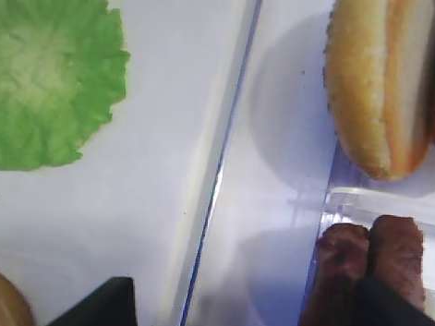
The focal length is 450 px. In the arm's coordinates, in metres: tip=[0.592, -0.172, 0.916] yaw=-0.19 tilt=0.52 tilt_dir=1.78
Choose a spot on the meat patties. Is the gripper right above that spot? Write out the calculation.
Meat patties: pixel (342, 324)
Spot straight below the gripper: (289, 278)
Offset right in the picture ≈ 0.026 m
Offset up in the picture ≈ -0.006 m
Picture right, in the arm's axes = (cos(yaw), sin(yaw)) = (cos(-0.19), sin(-0.19)) = (0.982, -0.189)
Picture up, in the arm's axes = (-sin(yaw), cos(yaw)) = (0.189, 0.982)
Move = offset right × picture right + offset up × picture up = 0.026 × (0.982, -0.189) + (-0.006) × (0.189, 0.982) = (0.024, -0.011) m
Goal = tip + move = (0.592, -0.172) + (0.024, -0.011) = (0.616, -0.183) m
Distance to move = √(0.024² + (-0.011)²) = 0.026 m
Lined up (within 0.02 m)? 0.026 ≥ 0.02, so no
